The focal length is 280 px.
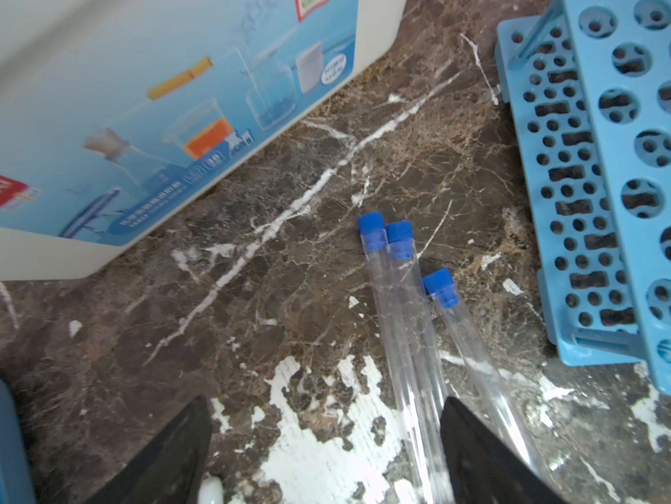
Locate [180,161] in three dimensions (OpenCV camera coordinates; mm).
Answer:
(-81, -44, 144)

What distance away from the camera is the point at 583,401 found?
0.164 meters

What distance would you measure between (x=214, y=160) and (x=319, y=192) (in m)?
0.067

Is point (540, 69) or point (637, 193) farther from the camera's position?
point (540, 69)

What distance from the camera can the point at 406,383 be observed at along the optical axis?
0.169 m

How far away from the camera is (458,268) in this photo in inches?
7.00

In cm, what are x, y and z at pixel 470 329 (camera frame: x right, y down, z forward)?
(7.9, 4.3, 17.1)

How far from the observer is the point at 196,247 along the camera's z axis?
0.188 metres

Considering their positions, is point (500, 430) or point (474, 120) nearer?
point (500, 430)

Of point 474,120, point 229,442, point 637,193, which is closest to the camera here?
point 637,193

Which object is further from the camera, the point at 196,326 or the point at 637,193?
the point at 196,326

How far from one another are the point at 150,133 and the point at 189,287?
9.8cm

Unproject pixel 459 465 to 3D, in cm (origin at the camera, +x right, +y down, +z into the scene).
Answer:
(3.6, 5.8, 8.3)

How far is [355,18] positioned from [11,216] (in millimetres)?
175

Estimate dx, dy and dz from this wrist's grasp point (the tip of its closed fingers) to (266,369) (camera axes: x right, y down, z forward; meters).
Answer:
(-0.038, 0.018, 0.080)

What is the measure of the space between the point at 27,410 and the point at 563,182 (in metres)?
0.365

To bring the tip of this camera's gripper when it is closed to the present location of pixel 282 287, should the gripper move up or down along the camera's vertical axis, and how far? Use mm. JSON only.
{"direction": "up", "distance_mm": 29}

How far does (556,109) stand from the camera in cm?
18.2

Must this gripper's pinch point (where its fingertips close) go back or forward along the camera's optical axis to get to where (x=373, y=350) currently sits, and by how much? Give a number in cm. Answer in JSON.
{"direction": "forward", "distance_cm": 7.9}

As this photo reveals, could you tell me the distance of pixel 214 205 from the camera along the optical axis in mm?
192

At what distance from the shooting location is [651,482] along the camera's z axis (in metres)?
0.157

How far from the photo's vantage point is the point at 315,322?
0.177 metres

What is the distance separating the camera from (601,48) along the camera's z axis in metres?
0.132

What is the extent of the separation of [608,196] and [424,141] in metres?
0.099

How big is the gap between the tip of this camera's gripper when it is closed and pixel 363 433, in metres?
0.090

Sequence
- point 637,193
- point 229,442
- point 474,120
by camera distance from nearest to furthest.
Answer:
point 637,193 < point 229,442 < point 474,120

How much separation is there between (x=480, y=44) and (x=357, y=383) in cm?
22.6
